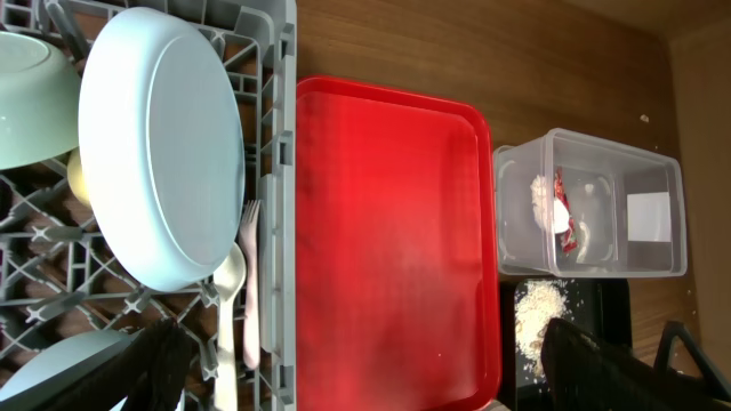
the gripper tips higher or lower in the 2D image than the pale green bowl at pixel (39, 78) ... lower
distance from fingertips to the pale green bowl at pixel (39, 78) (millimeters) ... 258
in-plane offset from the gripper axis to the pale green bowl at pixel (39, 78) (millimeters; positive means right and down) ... [-197, -44]
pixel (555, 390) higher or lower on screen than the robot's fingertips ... lower
